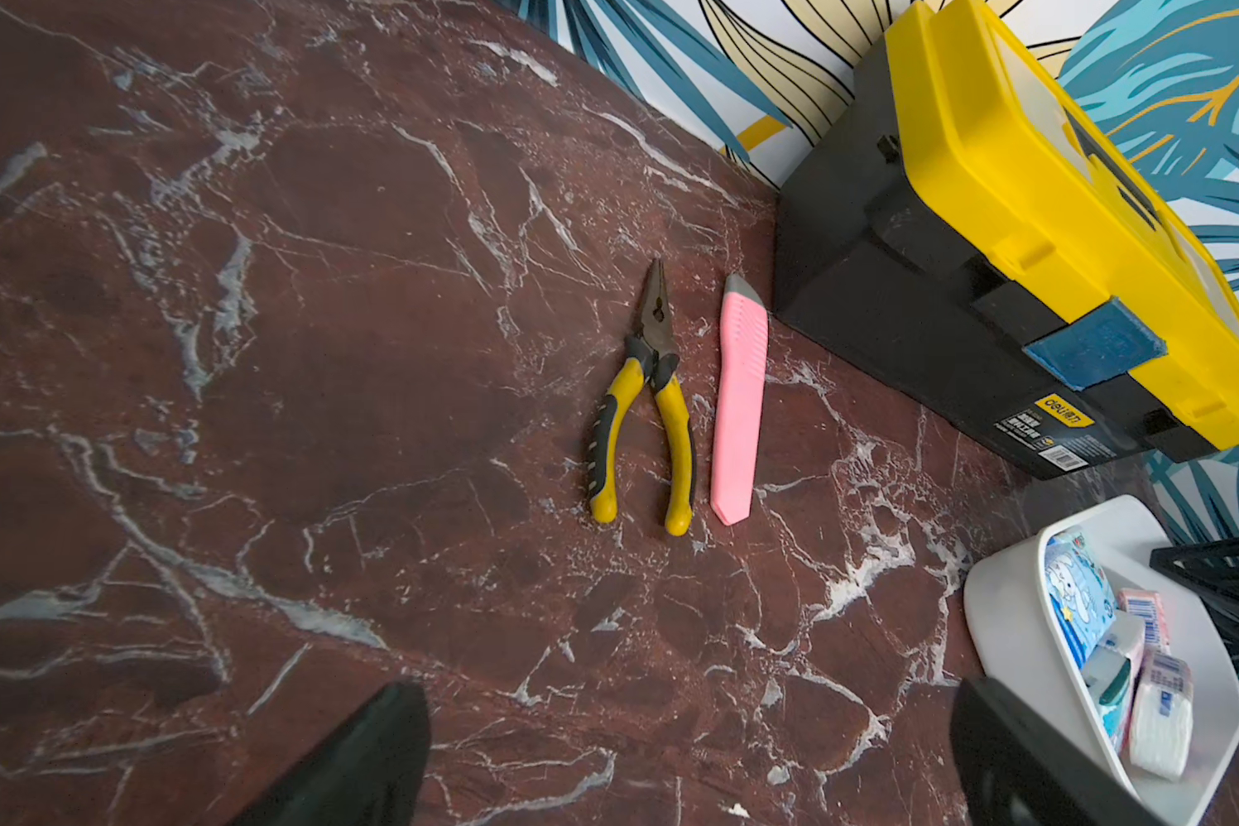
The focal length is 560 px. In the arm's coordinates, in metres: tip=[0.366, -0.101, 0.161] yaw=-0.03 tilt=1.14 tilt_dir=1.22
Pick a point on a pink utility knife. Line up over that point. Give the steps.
Pink utility knife: pixel (742, 322)
Spot straight below the gripper: (450, 736)
Error right in the picture ≈ 0.126 m
Error up in the picture ≈ 0.216 m
Picture right, in the arm's axes = (cos(yaw), sin(yaw)) = (cos(-0.03), sin(-0.03)) = (1.000, -0.030)
Picture up, in the arm's axes = (-sin(yaw), cos(yaw)) = (0.030, 1.000)
Move = error right × picture right + error up × picture up = 0.126 × (1.000, -0.030) + 0.216 × (0.030, 1.000) = (0.132, 0.212) m
Target = tip + move = (0.366, -0.101) + (0.132, 0.212) = (0.498, 0.111) m
Distance to move = √(0.132² + 0.212²) = 0.250 m
Lined up before the move (within 0.02 m)? 0.250 ≥ 0.02, so no
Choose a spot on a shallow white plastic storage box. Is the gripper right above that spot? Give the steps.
Shallow white plastic storage box: pixel (1018, 640)
Spot straight below the gripper: (450, 736)
Error right in the picture ≈ 0.310 m
Error up in the picture ≈ 0.053 m
Picture right, in the arm's axes = (cos(yaw), sin(yaw)) = (cos(-0.03), sin(-0.03)) = (1.000, -0.030)
Picture up, in the arm's axes = (-sin(yaw), cos(yaw)) = (0.030, 1.000)
Move = error right × picture right + error up × picture up = 0.310 × (1.000, -0.030) + 0.053 × (0.030, 1.000) = (0.312, 0.044) m
Target = tip + move = (0.366, -0.101) + (0.312, 0.044) = (0.678, -0.057) m
Distance to move = √(0.312² + 0.044²) = 0.315 m
Lined up (within 0.02 m)? 0.315 ≥ 0.02, so no
